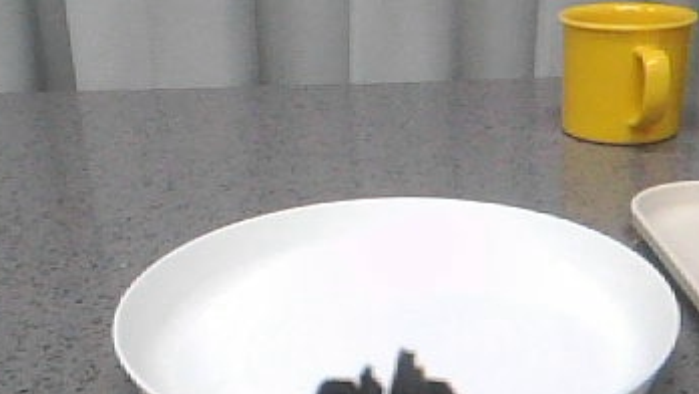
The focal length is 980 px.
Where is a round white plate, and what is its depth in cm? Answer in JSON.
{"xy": [398, 316], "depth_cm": 35.9}
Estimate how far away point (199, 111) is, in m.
0.656
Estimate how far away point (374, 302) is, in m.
0.370
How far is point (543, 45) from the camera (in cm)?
72.0
